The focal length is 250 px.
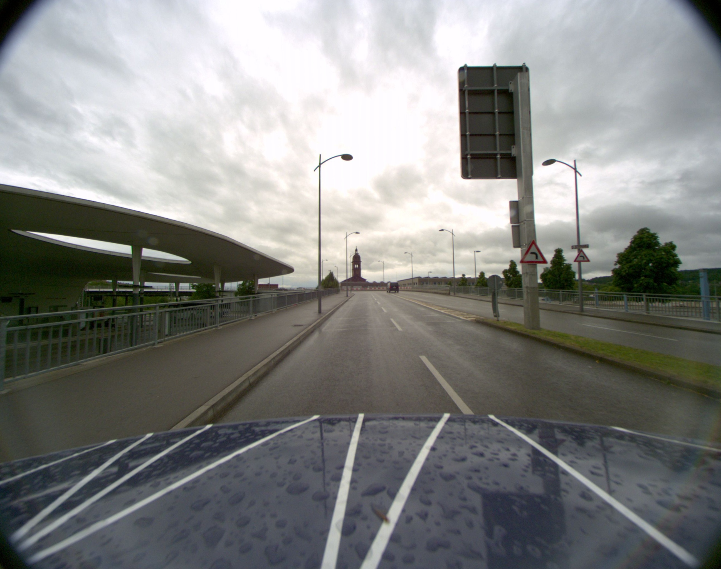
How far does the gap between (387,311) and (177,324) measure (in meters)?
11.0

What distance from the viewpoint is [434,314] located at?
43.3ft

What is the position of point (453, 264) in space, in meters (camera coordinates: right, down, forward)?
(11.92, -2.96, 32.81)

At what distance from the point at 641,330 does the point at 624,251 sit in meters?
6.77

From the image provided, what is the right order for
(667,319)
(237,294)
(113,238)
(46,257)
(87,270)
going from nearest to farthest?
(667,319)
(113,238)
(46,257)
(87,270)
(237,294)

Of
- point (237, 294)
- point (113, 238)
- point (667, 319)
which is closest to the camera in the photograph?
point (667, 319)

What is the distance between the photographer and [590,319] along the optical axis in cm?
1258

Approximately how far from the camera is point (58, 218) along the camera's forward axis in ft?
38.7

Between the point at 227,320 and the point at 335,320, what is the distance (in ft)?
16.3

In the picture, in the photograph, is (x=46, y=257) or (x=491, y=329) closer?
(x=491, y=329)

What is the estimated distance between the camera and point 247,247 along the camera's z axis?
70.9ft

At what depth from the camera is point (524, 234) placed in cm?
760

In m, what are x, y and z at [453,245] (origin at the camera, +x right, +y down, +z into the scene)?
(11.95, -5.47, 32.99)

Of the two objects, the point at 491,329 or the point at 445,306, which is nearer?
the point at 491,329

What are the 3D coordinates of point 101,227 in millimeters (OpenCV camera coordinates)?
(-13456, -3093, 13080)

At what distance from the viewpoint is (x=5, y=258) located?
20.7 m

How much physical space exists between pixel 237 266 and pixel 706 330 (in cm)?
3186

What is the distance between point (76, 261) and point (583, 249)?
38.6m

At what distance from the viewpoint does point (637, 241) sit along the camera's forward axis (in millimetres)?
13405

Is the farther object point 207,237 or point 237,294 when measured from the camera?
point 237,294

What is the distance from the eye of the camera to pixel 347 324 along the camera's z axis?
11.0 m

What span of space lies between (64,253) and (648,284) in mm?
39173

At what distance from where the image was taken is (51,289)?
121ft
